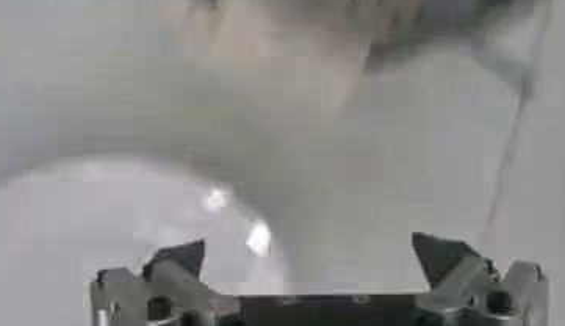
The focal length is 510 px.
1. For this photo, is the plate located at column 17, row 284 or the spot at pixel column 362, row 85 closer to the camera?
plate located at column 17, row 284
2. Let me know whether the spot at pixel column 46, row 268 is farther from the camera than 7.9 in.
yes
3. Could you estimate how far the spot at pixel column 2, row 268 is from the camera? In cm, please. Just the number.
38.2
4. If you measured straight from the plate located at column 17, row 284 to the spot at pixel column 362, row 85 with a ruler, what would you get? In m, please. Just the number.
0.341
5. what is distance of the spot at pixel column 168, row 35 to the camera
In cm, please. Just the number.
42.5
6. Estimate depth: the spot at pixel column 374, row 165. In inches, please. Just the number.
20.0
